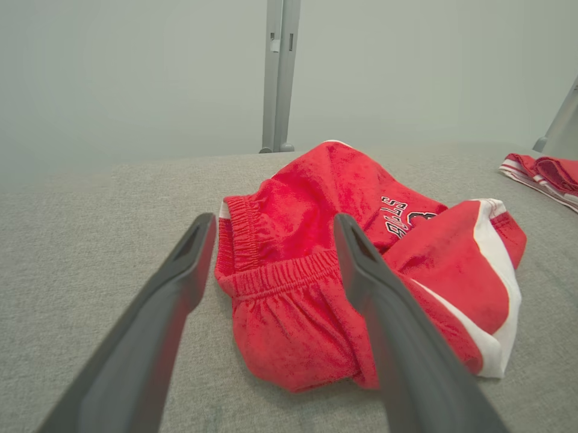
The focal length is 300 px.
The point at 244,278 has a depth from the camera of 18 cm.
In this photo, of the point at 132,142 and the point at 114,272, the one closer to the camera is the point at 114,272.
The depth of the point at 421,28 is 70 cm.
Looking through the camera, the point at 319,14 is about 61 cm away.
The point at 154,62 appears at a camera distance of 54 cm.
